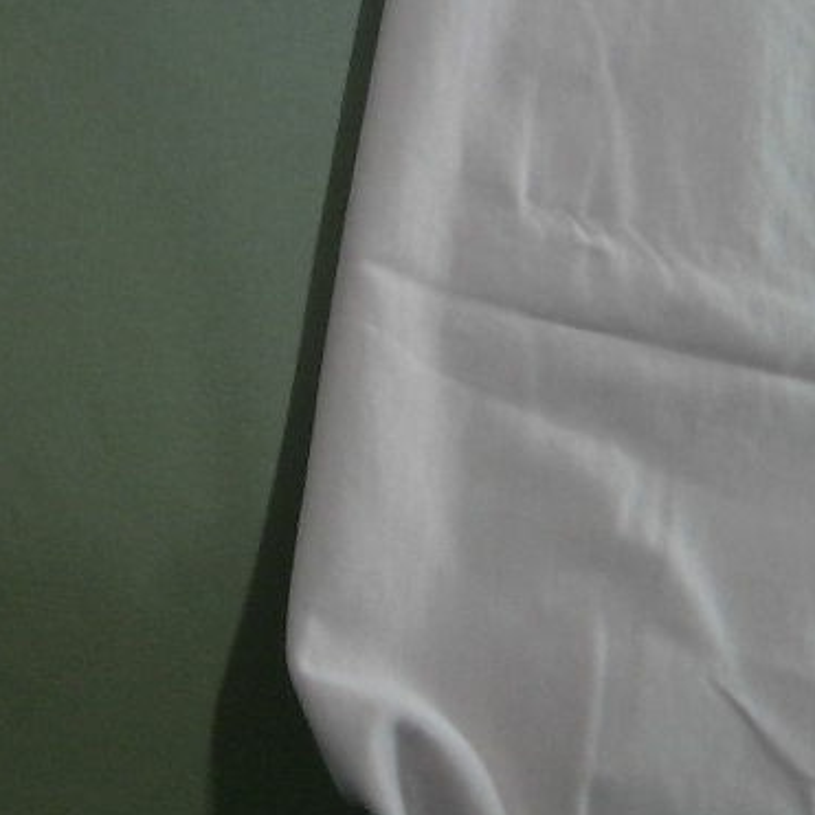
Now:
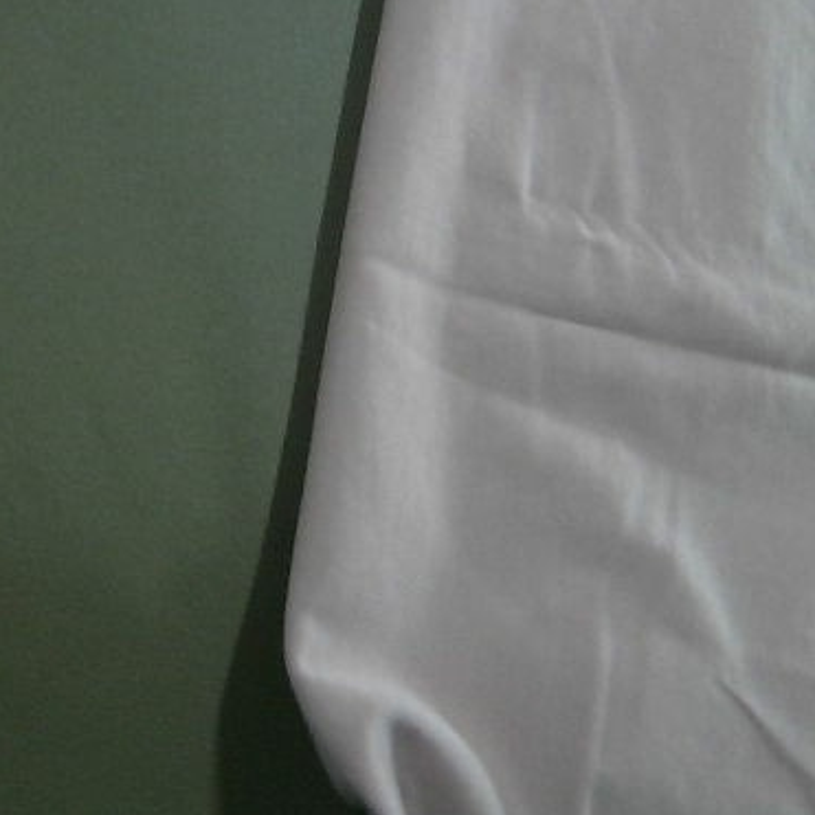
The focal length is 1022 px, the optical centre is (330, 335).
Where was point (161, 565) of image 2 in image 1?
[161, 566]
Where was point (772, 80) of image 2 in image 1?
[767, 85]
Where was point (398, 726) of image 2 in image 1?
[401, 726]
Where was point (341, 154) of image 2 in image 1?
[340, 159]
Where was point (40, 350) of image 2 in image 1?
[42, 352]
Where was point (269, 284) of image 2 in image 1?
[268, 287]
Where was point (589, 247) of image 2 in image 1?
[586, 251]
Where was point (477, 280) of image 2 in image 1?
[475, 283]
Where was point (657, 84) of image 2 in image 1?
[654, 89]
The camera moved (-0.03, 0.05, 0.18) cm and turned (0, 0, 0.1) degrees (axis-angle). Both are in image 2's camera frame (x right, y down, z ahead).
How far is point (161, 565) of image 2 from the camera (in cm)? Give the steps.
Match in image 1: (161, 566)
Lens distortion: small
Without the rotation = (161, 566) rotated by (0, 0, -0.1) degrees = (161, 566)
Shift in y = 566 - 565 = 1 px, too small to triangulate
Estimated depth ≈ 16.6 cm
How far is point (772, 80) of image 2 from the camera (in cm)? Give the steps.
Match in image 1: (767, 85)
Lens distortion: small
Without the rotation = (767, 85) rotated by (0, 0, -0.1) degrees = (767, 84)
Shift in x = 767 - 772 = -5 px, too small to triangulate
Estimated depth ≈ 21.1 cm
